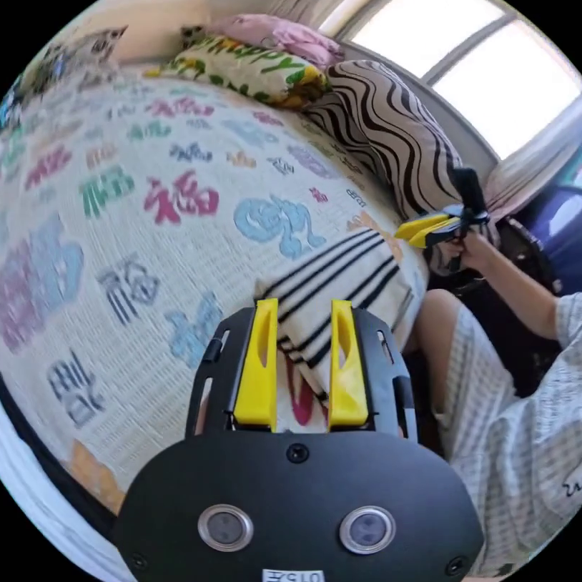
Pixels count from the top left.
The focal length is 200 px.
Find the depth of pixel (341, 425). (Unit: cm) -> 5.8 centimeters.
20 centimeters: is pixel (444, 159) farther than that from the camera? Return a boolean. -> True
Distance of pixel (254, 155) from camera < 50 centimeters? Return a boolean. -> True
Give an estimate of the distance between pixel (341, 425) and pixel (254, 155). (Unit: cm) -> 48.6 centimeters.
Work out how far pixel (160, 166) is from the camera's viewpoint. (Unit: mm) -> 262 millimeters.
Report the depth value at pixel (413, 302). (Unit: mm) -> 382 millimeters.
